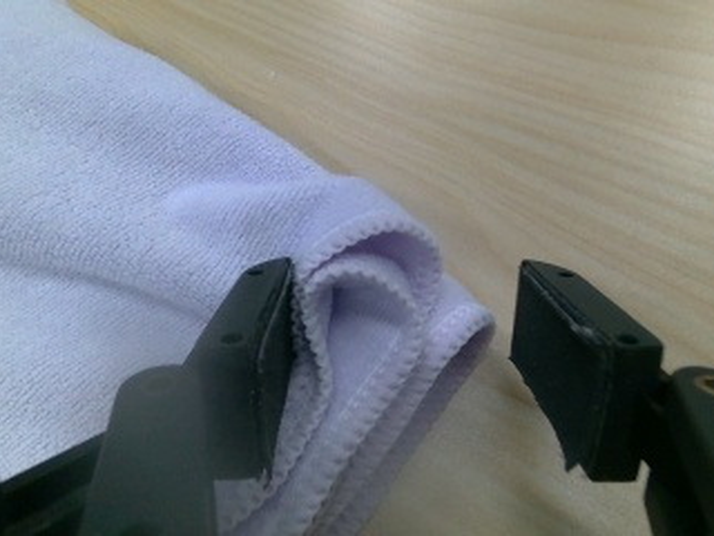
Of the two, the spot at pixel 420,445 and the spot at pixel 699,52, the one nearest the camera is the spot at pixel 420,445.
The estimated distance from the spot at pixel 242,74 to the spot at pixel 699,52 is 16 centimeters.
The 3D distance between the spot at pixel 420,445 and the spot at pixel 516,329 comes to 4 centimeters.
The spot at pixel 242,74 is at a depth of 18 centimeters.
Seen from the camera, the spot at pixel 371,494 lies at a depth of 9 centimeters.
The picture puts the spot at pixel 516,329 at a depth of 10 centimeters.
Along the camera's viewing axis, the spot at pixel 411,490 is 11 centimeters out.
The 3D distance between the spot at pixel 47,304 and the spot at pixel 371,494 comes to 9 centimeters.
